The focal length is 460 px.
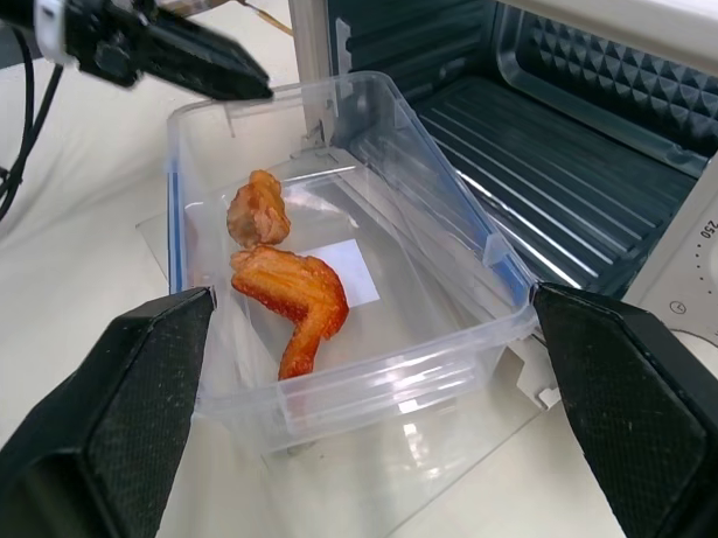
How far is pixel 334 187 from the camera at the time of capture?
348 millimetres

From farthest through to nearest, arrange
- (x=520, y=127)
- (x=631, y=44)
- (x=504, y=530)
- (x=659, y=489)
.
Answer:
(x=520, y=127) > (x=504, y=530) > (x=631, y=44) > (x=659, y=489)

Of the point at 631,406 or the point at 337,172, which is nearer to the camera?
the point at 631,406

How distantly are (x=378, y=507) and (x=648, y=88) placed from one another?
32.3cm

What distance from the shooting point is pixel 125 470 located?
0.203 ft

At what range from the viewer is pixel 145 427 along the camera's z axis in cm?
6.8

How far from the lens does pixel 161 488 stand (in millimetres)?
73

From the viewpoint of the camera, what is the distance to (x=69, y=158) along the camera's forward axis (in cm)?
40.3

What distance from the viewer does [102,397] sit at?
0.195 feet

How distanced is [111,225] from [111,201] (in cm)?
3.0

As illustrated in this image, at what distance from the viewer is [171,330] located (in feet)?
0.258

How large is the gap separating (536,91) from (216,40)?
251 mm

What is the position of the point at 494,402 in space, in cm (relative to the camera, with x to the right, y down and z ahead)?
(7.4, 7.3, 25.2)

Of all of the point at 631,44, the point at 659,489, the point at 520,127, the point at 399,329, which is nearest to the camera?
the point at 659,489

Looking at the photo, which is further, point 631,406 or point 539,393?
point 539,393

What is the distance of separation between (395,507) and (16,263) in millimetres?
308

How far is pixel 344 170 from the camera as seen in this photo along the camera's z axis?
35.4cm

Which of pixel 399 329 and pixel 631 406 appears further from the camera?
pixel 399 329

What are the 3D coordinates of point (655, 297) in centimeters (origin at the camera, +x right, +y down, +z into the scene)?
(11.3, 1.1, 17.5)

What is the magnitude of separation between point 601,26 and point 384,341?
18.1 centimetres

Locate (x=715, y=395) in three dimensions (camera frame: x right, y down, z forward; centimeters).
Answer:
(4.6, 1.6, 6.0)

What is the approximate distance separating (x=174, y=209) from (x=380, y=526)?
0.179 meters

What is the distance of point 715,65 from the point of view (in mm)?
125
